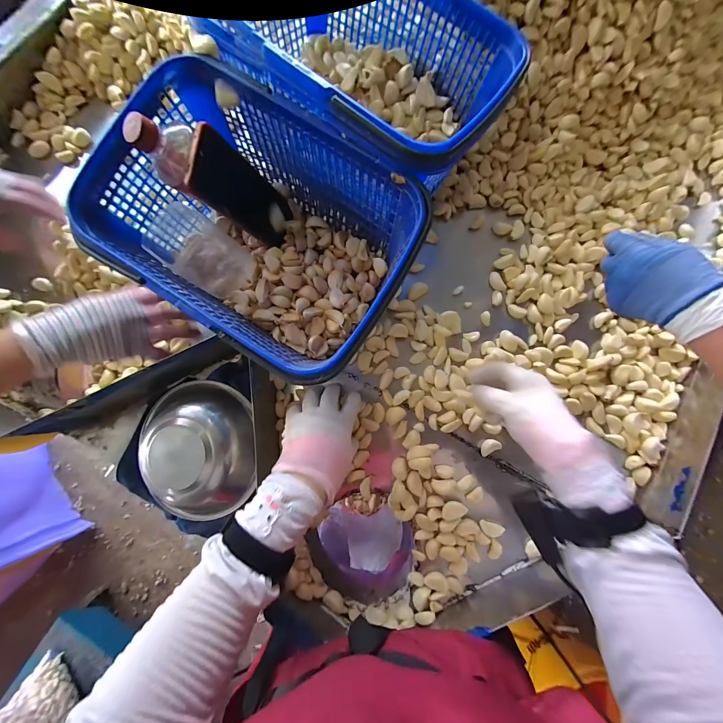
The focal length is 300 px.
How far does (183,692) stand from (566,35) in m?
0.872

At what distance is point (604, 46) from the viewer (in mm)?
443

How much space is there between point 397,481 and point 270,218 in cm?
40.3

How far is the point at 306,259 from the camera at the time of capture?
0.435 m

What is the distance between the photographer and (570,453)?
0.954 ft

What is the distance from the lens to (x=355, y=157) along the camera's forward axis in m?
0.311

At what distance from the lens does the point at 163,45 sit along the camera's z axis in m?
0.528

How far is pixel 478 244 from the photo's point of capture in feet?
1.743

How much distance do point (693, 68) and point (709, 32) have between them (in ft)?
0.193

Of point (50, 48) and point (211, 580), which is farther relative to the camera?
point (50, 48)

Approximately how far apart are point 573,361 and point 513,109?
0.401 meters

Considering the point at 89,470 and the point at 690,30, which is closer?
the point at 690,30

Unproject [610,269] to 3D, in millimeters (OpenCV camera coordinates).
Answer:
(308, -114, 376)

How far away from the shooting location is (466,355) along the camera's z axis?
1.492 feet

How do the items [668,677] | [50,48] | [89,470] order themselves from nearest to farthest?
1. [668,677]
2. [50,48]
3. [89,470]

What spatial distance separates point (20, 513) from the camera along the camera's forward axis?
101.1cm

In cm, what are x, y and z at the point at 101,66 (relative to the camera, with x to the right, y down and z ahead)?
(-44.1, -50.1, 51.6)

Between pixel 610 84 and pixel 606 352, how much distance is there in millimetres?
423

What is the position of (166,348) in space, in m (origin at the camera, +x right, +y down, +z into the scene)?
(-0.298, -0.020, 0.464)

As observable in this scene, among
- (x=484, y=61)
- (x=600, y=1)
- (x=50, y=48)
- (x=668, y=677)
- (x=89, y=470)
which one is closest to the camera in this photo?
(x=668, y=677)

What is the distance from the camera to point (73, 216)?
0.981ft

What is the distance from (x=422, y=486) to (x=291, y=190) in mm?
470

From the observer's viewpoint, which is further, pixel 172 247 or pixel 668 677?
pixel 172 247
